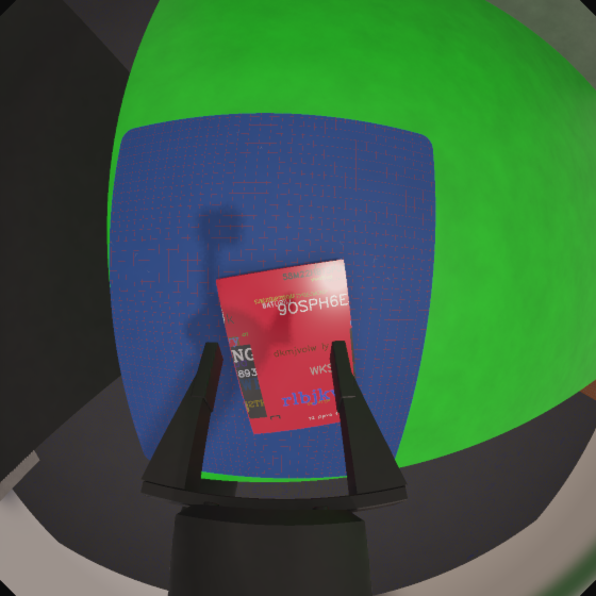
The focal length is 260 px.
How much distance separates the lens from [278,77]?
0.688 feet

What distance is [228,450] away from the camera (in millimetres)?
277

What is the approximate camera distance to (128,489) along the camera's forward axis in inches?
43.71

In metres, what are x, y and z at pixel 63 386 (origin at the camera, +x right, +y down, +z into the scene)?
(-0.516, 0.195, 0.368)

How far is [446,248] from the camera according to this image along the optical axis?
25.1 cm

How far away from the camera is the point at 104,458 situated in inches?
41.73

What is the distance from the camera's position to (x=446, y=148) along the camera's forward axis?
23.1cm

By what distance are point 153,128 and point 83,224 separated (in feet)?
1.463

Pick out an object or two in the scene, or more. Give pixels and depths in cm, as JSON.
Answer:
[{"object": "book", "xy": [287, 342], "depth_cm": 24.2}]

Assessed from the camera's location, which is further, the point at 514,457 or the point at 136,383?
the point at 514,457

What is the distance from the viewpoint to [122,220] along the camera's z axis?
0.739ft

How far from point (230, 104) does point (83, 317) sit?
58.0cm

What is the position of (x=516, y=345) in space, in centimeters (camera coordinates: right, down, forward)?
(32.9, 7.1, 28.0)

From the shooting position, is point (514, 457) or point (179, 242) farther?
point (514, 457)

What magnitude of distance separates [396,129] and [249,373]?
30.5 cm

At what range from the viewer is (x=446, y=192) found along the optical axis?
24.0 cm

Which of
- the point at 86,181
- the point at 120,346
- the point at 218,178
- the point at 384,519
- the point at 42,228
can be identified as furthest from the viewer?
the point at 384,519

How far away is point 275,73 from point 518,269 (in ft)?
1.309
